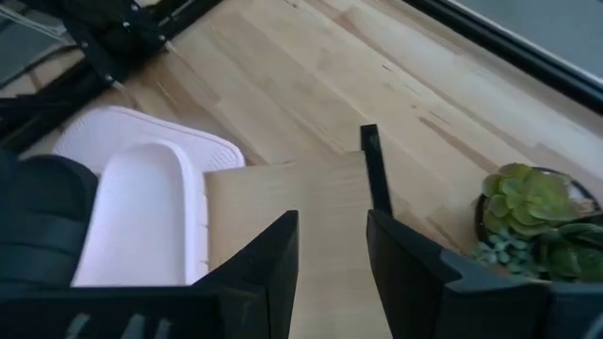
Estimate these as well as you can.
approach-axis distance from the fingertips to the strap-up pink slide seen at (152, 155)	11.5 cm
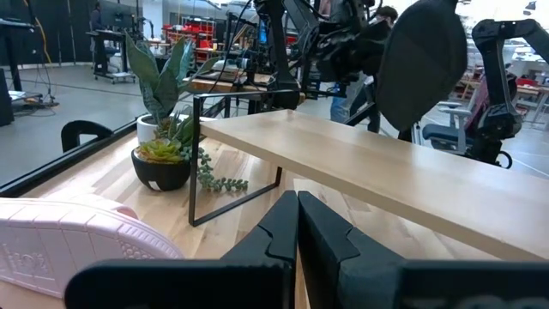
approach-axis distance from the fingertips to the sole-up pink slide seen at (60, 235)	9.9 cm
